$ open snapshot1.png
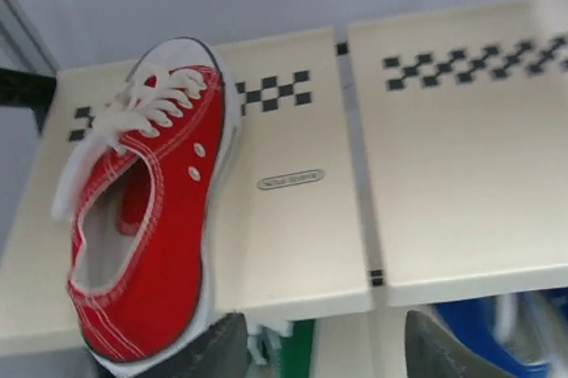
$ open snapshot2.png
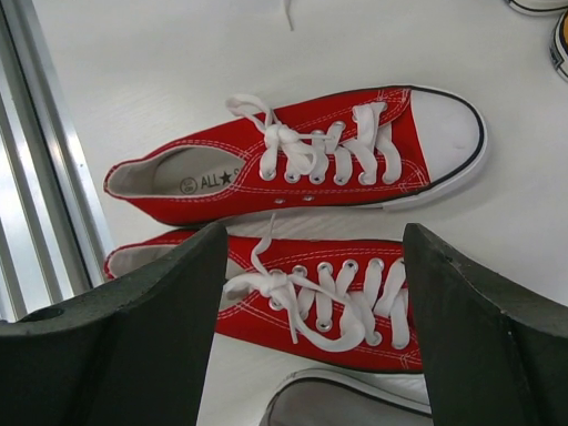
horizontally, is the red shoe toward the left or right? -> right
